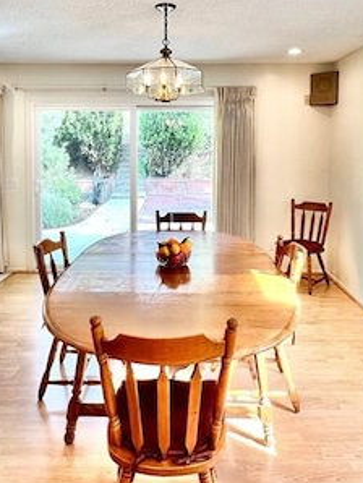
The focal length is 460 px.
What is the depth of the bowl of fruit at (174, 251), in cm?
262.3
